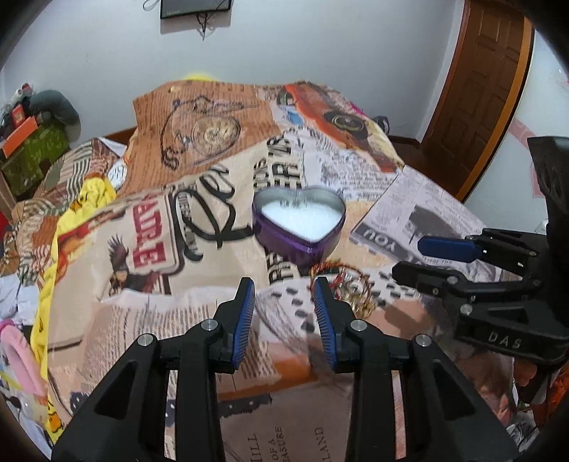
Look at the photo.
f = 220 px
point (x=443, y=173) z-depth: 1628 millimetres
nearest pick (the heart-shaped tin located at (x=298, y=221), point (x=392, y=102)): the heart-shaped tin located at (x=298, y=221)
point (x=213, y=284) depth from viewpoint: 194 millimetres
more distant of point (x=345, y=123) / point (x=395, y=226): point (x=345, y=123)
